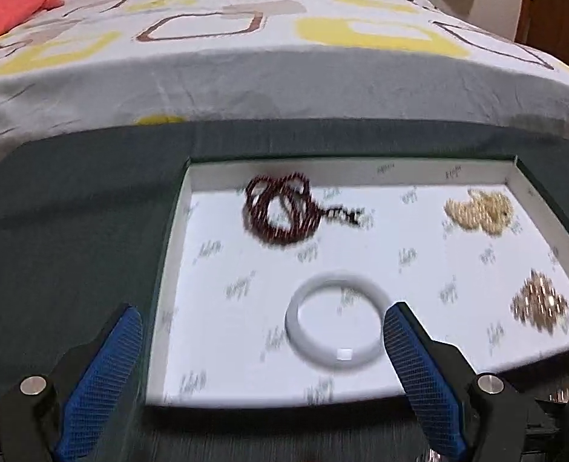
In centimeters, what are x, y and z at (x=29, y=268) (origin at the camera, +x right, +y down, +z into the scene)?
(-20.7, 3.4, 25.2)

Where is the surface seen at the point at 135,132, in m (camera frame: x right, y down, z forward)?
(-0.189, -0.124, 0.437)

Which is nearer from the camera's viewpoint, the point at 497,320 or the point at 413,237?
the point at 497,320

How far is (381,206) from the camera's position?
315 millimetres

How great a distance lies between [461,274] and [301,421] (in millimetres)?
162

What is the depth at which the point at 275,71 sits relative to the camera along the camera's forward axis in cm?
45.0

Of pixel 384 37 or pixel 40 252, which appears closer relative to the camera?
pixel 40 252

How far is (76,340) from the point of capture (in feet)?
0.695

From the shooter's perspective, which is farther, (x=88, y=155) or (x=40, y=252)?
(x=88, y=155)

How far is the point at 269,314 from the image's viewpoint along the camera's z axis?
9.31 inches

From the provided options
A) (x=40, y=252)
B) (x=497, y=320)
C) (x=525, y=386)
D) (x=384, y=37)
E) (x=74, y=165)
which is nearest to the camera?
(x=525, y=386)

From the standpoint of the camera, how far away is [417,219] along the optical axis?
0.305 m

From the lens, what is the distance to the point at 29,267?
9.98 inches

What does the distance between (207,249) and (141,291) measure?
0.192 feet

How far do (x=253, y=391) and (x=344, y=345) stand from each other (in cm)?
6.2

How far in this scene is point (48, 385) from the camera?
6.7 centimetres

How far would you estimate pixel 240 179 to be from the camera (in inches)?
12.60

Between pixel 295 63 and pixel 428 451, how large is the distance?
1.449ft

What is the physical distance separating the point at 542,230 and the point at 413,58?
28.3 centimetres

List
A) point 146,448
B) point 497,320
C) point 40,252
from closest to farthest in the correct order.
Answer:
1. point 146,448
2. point 497,320
3. point 40,252

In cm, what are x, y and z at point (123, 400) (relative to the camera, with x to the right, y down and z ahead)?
(-9.3, 10.0, 18.8)

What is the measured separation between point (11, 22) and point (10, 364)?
128.5 cm

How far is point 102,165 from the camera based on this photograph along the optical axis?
0.377 meters
